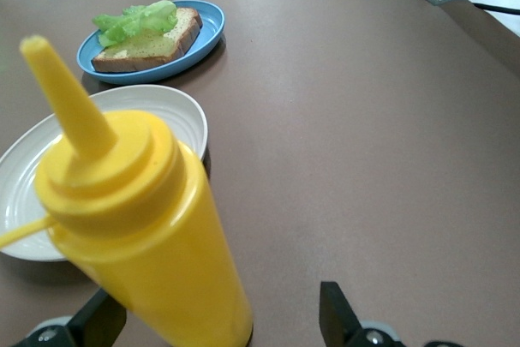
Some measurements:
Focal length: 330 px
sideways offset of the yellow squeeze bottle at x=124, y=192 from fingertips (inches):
left 0.7
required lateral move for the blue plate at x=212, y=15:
left
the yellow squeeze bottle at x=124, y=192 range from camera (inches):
3.0
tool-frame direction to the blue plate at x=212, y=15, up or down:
up
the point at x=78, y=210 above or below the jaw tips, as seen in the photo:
above
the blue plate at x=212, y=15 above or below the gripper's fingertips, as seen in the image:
above
